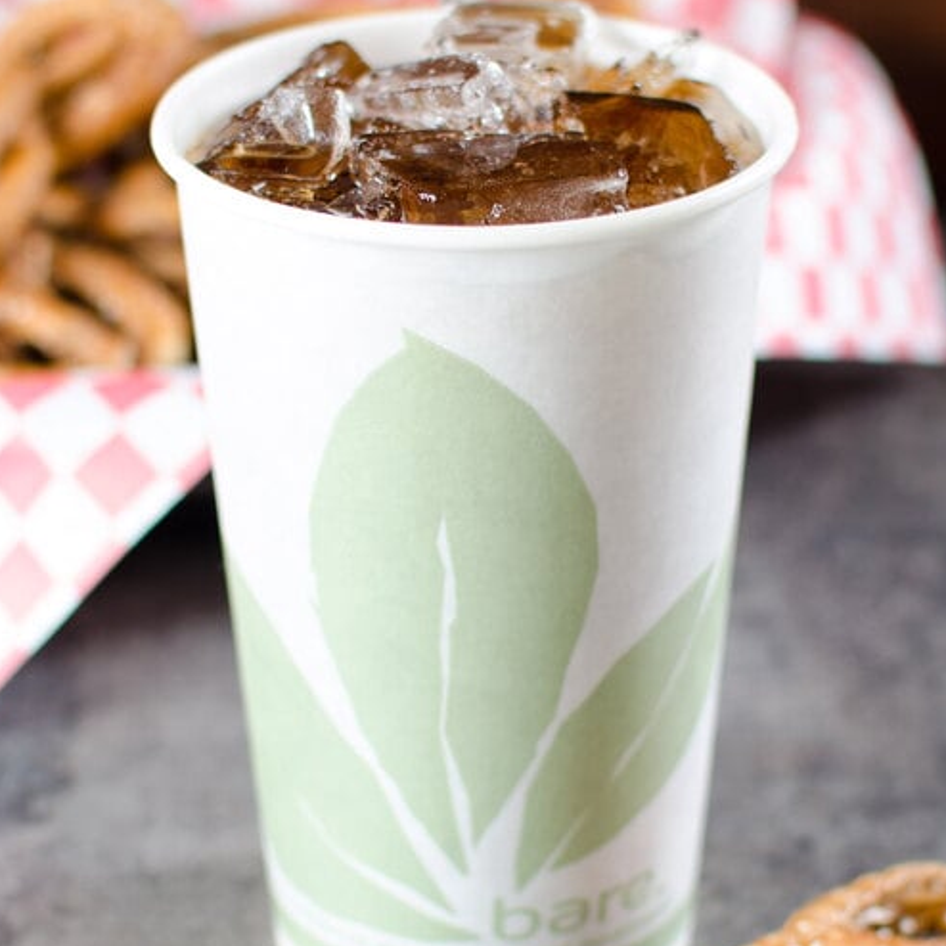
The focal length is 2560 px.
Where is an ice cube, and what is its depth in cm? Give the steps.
Location: (487, 177)
Opposite edges: (355, 175), (627, 180)
Size in pixels = √((627 - 355)² + (180 - 175)²) = 272 px
Physical size ≈ 3.7 cm
Distance from the camera = focal length · physical size / size in pixels = 2560 · 3.7 / 272 = 34.8 cm
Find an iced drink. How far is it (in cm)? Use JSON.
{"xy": [475, 487], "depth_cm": 35.2}
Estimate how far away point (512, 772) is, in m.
0.379
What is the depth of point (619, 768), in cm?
38.6
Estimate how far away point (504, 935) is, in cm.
39.5
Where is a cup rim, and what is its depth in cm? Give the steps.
Location: (449, 232)
Opposite edges: (150, 129), (788, 157)
Size in pixels = √((788 - 150)² + (157 - 129)²) = 639 px
Physical size ≈ 8.7 cm
Distance from the camera = focal length · physical size / size in pixels = 2560 · 8.7 / 639 = 34.9 cm
